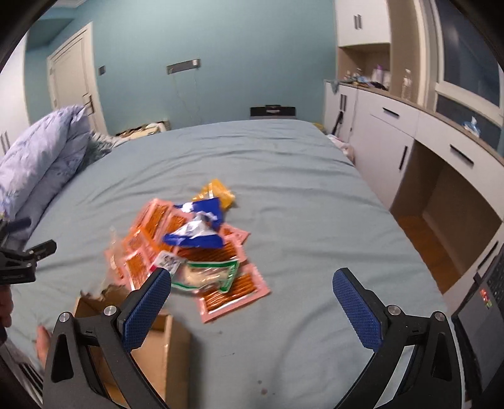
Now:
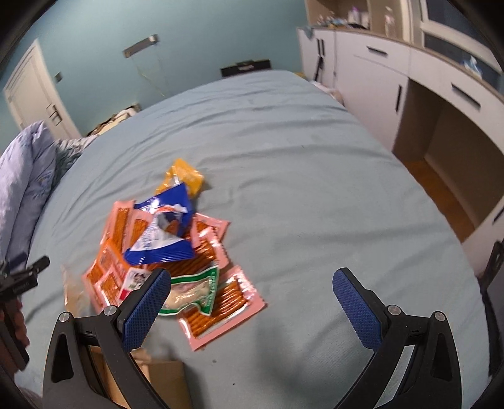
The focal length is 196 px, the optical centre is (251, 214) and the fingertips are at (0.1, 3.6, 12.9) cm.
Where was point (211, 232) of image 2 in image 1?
[235, 237]
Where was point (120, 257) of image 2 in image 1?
[151, 242]
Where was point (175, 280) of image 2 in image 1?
[202, 265]
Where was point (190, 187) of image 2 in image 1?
[222, 202]
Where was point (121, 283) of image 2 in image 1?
[149, 262]
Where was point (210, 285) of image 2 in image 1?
[230, 273]
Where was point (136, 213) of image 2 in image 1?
[175, 211]
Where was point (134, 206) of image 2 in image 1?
[173, 205]
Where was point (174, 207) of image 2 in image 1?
[206, 214]
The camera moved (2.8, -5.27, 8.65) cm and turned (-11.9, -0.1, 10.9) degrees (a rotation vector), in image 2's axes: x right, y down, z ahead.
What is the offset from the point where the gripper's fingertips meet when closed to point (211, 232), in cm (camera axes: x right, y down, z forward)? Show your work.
Match in image 1: (235, 237)
Lens distortion: small
Without the rotation = (235, 237) rotated by (11.9, 0.1, -10.9) degrees = (236, 199)
Parallax in y = 199 − 232 = -33 px
Pixels from centre = 199 − 214 = -15 px
Depth = (focal length × move down − pixels from centre × move ahead) / parallax = (196 × (-5.27) − (-15) × 8.65) / (-33) = (-1032.92 − (-129.75)) / (-33) = -903.17 / (-33) = 27.4 cm
Right of the camera = (x − centre x) × depth / focal length = (211 − 251) × 27.4 / 196 = -5.6 cm
Down from the camera = (y − centre y) × depth / focal length = (232 − 214) × 27.4 / 196 = 2.5 cm
From the fingertips = (right, down, depth) − fingertips = (-5.6, 2.5, 27.4) − (0.1, 3.6, 12.9) = (-5.7, -1.1, 14.5) cm
Would closing now pinch that exact spot? no
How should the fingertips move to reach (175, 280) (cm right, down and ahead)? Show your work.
Match in image 1: (202, 265)
Lens distortion: too large to triangulate
Depth by eye ≈ 23.3 cm
Right of the camera ≈ -10.0 cm
Down from the camera ≈ 8.6 cm
From the fingertips = (right, down, depth) − fingertips = (-10.0, 8.6, 23.3) − (0.1, 3.6, 12.9) = (-10.1, 5.0, 10.4) cm
Would closing now pinch that exact spot? no
